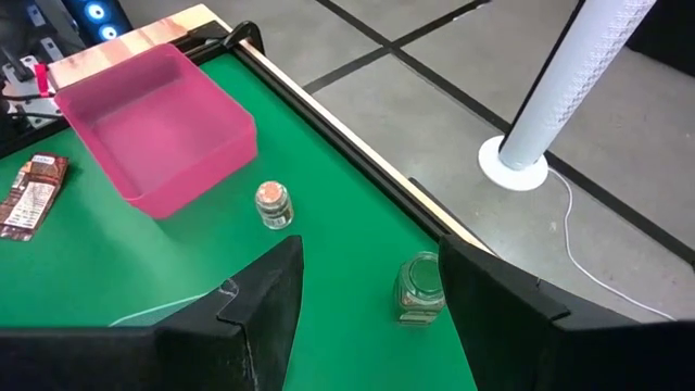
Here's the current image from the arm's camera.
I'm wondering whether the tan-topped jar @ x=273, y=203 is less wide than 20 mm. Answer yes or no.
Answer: no
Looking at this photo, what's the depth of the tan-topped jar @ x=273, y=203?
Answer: 414 mm
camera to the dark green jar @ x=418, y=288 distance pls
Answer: 308 mm
